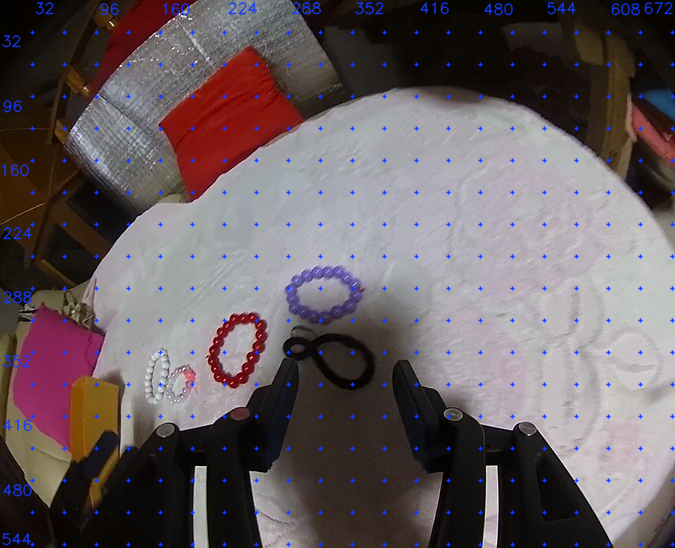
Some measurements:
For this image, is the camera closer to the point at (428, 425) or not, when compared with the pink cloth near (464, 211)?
yep
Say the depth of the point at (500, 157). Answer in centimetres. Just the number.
18.7
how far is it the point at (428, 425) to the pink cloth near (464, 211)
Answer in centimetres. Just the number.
16.3
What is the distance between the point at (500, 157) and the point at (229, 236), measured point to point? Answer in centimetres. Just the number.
32.5
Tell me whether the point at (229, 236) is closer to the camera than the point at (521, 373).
nope
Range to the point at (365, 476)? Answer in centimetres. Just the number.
11.9
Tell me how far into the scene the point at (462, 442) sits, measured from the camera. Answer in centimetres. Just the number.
6.5
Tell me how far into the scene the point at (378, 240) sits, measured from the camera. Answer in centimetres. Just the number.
19.8
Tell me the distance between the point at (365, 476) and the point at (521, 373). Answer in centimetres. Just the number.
10.3
